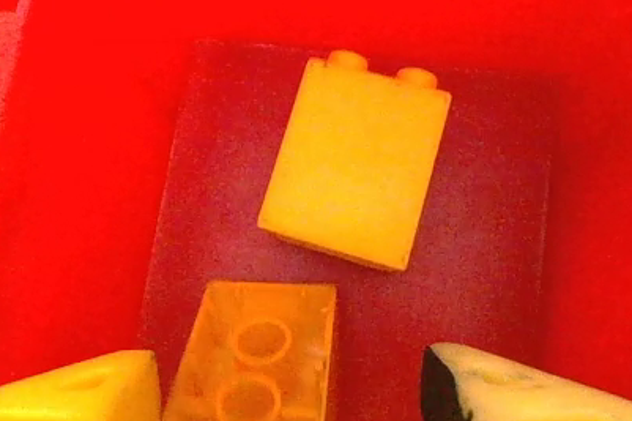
(1) Tell me the width of the yellow lego near 356,155 in the real world.
A. 8.1cm B. 5.0cm C. 3.1cm
Solution: C.
(2) How far away does the yellow lego near 356,155 sit from the point where this was shot?
A. 12.9cm B. 8.9cm C. 18.5cm
Solution: A.
